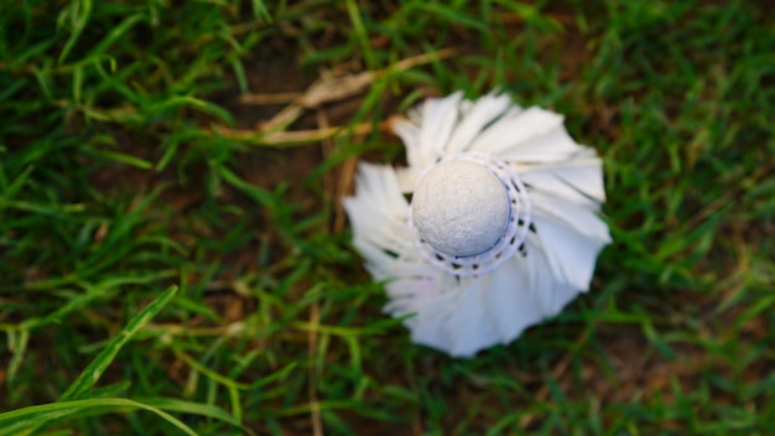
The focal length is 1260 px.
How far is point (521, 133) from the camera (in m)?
0.33
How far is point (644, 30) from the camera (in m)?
0.38
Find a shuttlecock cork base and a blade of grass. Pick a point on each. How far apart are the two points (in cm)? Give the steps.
Shuttlecock cork base: at (469, 213), depth ~ 28.2 cm
Blade of grass: at (116, 346), depth ~ 31.6 cm
Difference across the image ~ 9.2 cm
Depth difference = 31.6 - 28.2 = 3.4 cm
Total distance = sqrt(difference across the image**2 + depth difference**2) = sqrt(9.2**2 + 3.4**2) = 9.8 cm
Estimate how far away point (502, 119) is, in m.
0.34
